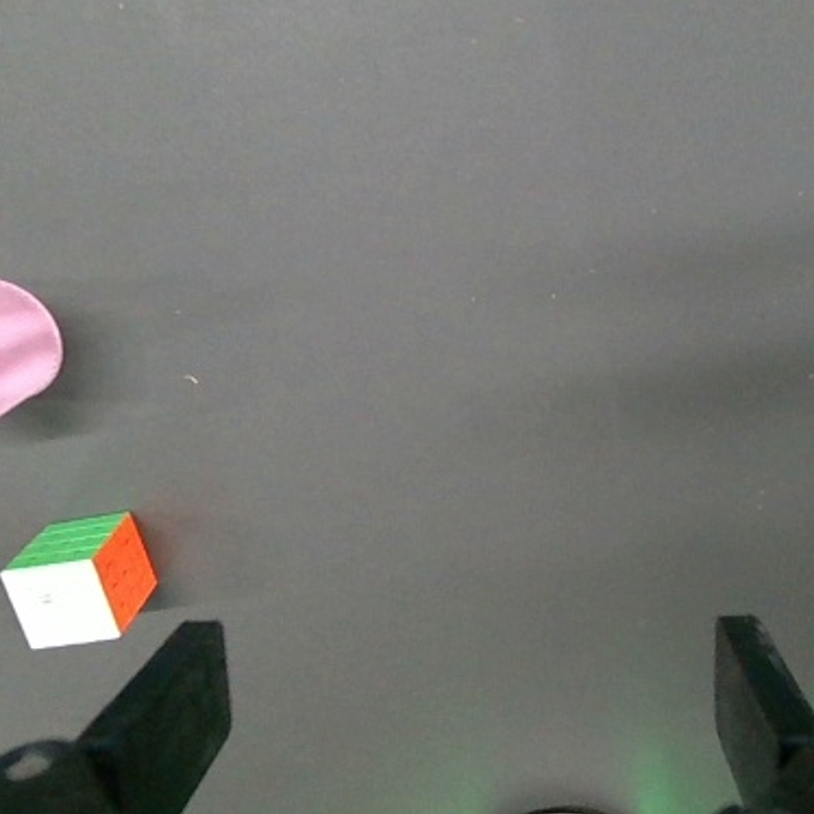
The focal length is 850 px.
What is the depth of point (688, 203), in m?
0.504
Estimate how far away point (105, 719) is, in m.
0.118
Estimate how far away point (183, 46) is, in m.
0.474
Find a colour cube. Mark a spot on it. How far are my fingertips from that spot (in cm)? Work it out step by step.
Where the fingertips would meet: pixel (474, 672), depth: about 16.4 cm
Colour cube: pixel (79, 575), depth: about 51.9 cm
Ahead = object depth - fingertip depth = 51.9 - 16.4 = 35.5 cm
Right of the fingertips: about -26.7 cm
Down from the fingertips: about 7.6 cm
Straight-line distance = sqrt(ahead^2 + right^2 + down^2) = sqrt(35.5^2 + (-26.7)^2 + 7.6^2) = 45.1 cm
